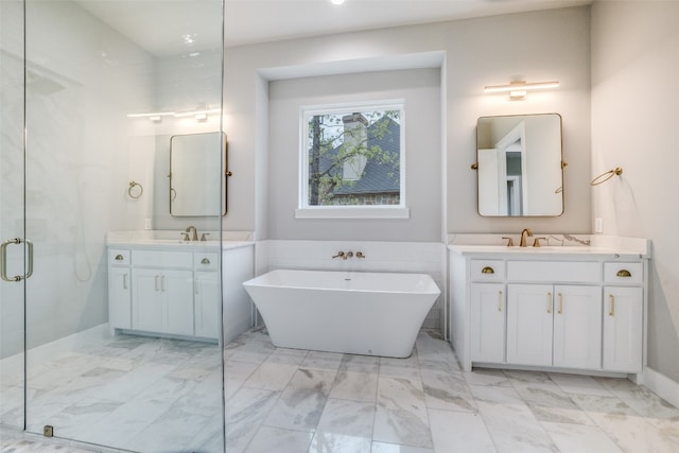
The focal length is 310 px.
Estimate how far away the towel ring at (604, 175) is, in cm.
244.7
